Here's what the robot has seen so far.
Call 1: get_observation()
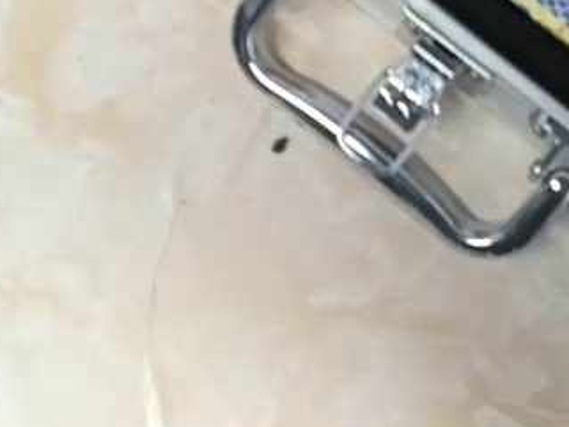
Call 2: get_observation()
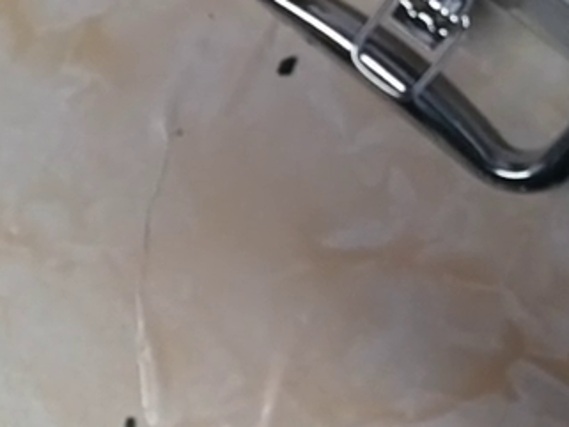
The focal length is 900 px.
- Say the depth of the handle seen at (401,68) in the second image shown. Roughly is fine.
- 209 mm
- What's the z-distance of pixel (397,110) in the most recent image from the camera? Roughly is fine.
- 222 mm
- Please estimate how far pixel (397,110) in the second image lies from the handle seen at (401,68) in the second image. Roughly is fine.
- 16 mm
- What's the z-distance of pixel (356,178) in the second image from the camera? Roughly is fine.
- 222 mm
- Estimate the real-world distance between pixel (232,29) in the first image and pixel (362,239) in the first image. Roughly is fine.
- 69 mm
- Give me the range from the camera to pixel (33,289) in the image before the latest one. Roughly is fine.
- 250 mm
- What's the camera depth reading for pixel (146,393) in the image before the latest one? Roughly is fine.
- 247 mm
